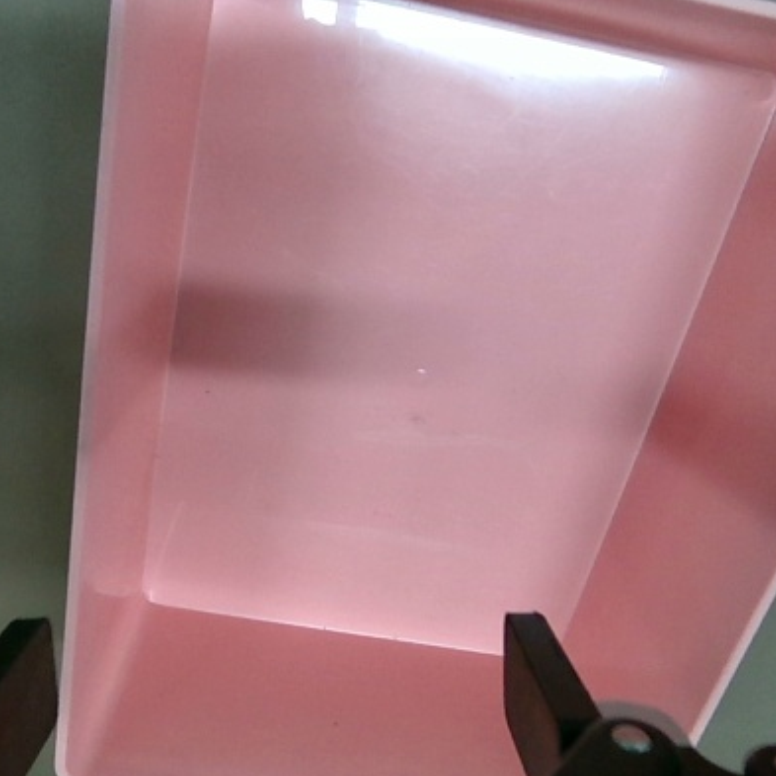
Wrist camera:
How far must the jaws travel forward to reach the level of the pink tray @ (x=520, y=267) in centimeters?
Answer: 16.4
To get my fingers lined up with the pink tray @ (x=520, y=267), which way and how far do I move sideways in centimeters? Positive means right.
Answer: 9.2
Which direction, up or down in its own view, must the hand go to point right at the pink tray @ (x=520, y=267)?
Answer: up
